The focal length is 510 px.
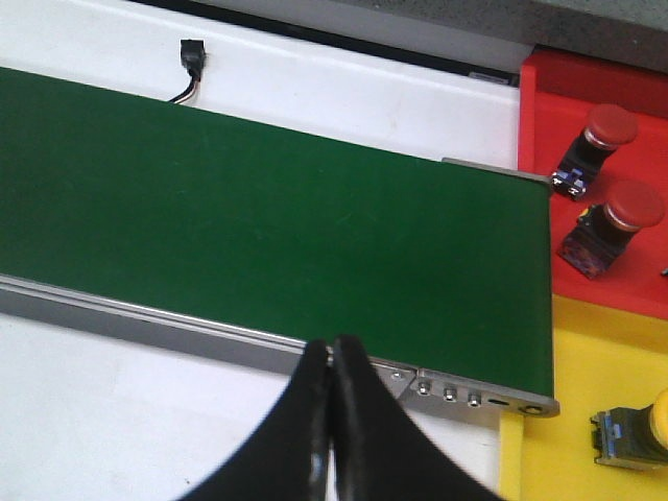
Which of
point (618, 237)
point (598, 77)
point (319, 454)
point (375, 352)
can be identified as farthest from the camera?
point (598, 77)

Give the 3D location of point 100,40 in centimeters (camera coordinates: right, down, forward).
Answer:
(-21.6, -18.6, 48.8)

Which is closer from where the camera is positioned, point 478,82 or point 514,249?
point 514,249

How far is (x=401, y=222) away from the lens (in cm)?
33.0

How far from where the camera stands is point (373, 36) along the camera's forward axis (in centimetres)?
50.1

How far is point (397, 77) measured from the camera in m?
0.494

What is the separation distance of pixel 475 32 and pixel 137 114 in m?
0.296

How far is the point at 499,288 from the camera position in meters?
0.313

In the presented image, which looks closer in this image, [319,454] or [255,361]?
[319,454]

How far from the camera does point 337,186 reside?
0.340m

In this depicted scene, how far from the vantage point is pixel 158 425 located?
32.0 cm

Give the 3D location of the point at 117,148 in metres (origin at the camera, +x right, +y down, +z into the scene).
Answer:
(-0.140, -0.059, 0.339)

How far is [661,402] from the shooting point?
0.907 feet

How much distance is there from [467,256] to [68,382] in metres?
0.264

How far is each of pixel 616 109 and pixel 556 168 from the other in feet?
0.207

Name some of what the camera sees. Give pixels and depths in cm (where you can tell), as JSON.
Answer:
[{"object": "small black cable connector", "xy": [191, 57]}, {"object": "red tray", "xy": [543, 136], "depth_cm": 47.0}, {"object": "yellow tray", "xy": [569, 418], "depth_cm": 34.2}, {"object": "yellow button", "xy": [652, 422], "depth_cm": 27.7}]

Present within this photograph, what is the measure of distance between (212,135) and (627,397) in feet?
1.096

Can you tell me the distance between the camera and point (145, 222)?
0.314m
